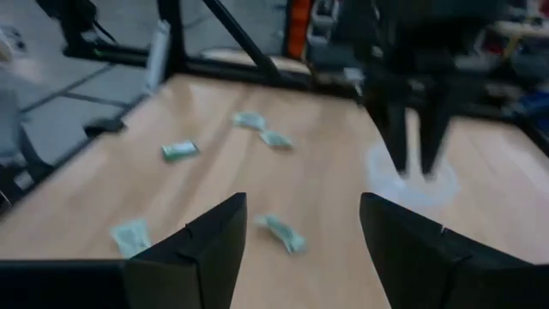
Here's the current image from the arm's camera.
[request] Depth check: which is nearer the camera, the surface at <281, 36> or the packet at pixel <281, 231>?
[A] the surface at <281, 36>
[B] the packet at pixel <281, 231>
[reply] [B] the packet at pixel <281, 231>
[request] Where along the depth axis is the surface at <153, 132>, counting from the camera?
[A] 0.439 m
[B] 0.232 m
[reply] [A] 0.439 m
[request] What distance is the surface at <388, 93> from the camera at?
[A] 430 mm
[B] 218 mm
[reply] [B] 218 mm
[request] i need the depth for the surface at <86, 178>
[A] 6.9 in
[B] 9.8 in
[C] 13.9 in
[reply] [C] 13.9 in
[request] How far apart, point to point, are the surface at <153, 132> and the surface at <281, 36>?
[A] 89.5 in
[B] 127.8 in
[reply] [A] 89.5 in
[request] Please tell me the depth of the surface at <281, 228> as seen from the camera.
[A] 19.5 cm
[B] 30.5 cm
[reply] [B] 30.5 cm
